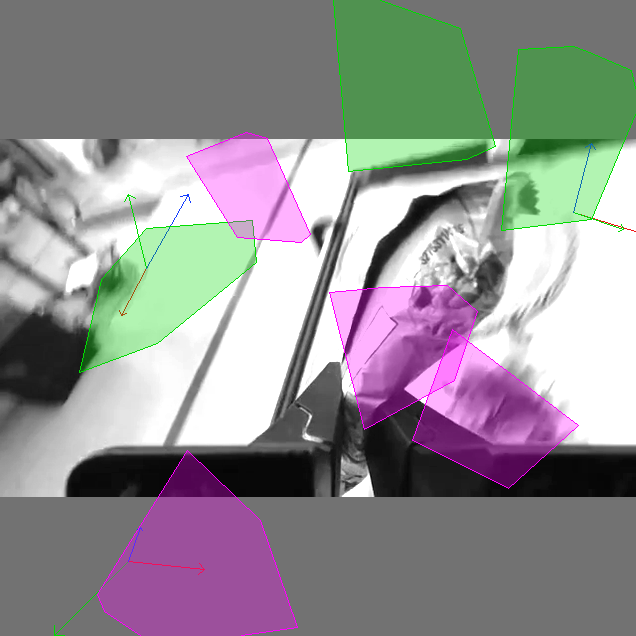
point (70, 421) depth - 6.4 ft
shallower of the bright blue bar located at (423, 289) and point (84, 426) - the bright blue bar located at (423, 289)
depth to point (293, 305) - 6.1 ft
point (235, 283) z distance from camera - 7.2 ft
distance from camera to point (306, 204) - 8.0 ft
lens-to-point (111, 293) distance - 9.0 ft
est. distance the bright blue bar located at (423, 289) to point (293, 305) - 5.9 ft
